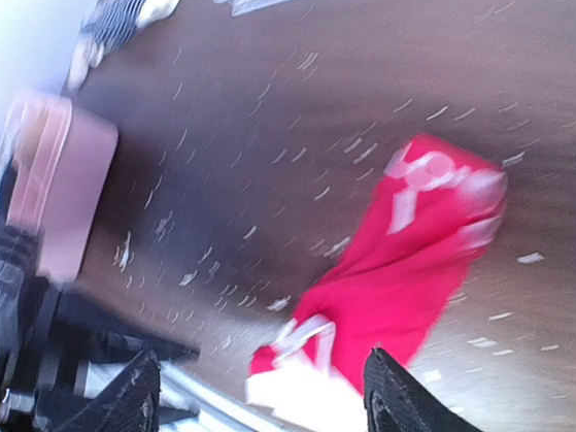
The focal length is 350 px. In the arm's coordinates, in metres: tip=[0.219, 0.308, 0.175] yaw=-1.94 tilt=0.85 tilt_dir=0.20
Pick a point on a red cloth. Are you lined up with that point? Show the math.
Red cloth: pixel (435, 212)
Going straight down, the gripper lands at: (378, 314)
Gap right in the picture ~ 0.044 m
Gap up in the picture ~ 0.062 m
Picture right, in the arm's axes = (cos(yaw), sin(yaw)) = (cos(-1.94), sin(-1.94)) = (-0.361, -0.933)
Picture up, in the arm's axes = (-sin(yaw), cos(yaw)) = (0.933, -0.361)
Move = gap right * picture right + gap up * picture up = 0.044 * (-0.361, -0.933) + 0.062 * (0.933, -0.361) = (0.042, -0.063) m
New position = tip + move = (0.219, 0.308) + (0.042, -0.063) = (0.261, 0.245) m
Distance to move = sqrt(0.042**2 + (-0.063)**2) = 0.076 m
Lined up (within 0.02 m)? 0.076 >= 0.02, so no
